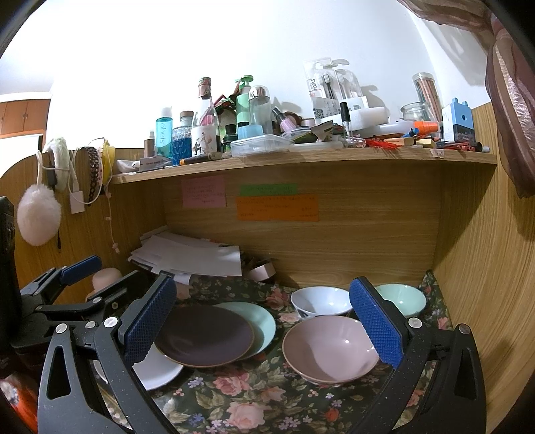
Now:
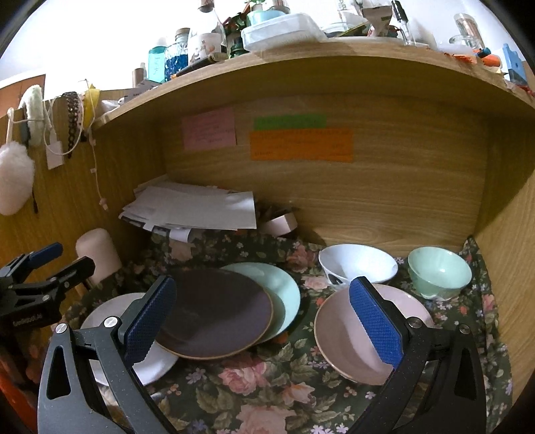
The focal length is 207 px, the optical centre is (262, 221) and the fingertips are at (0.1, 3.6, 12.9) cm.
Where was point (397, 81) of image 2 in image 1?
[346, 163]
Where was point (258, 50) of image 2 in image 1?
[241, 156]
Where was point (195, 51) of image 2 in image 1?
[197, 140]
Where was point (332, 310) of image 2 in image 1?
[298, 335]
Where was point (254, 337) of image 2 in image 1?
[239, 353]
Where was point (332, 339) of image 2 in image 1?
[298, 355]
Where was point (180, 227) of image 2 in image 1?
[182, 273]
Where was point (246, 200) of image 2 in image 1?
[234, 253]
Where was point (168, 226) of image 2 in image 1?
[173, 271]
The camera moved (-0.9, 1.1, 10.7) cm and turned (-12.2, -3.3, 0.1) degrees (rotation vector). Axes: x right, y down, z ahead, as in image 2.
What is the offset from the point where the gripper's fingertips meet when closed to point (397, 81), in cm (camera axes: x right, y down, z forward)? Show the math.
Match in image 1: (346, 163)
Lens distortion: too large to triangulate
Depth ≈ 16.3 cm
Right of the camera ≈ 16.1 cm
Down from the camera ≈ -16.6 cm
Offset = (right, down, depth) - fingertips = (16.1, -16.6, 16.3) - (0.1, 3.6, 12.9) = (16.0, -20.2, 3.4) cm
Between the fingers? no
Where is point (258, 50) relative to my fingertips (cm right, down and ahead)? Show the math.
Match in image 1: (241, 156)
Lens distortion: too large to triangulate
Depth ≈ 13.6 cm
Right of the camera ≈ -0.3 cm
Down from the camera ≈ -15.1 cm
Offset = (right, down, depth) - fingertips = (-0.3, -15.1, 13.6) - (0.1, 3.6, 12.9) = (-0.4, -18.7, 0.7) cm
Between the fingers? no
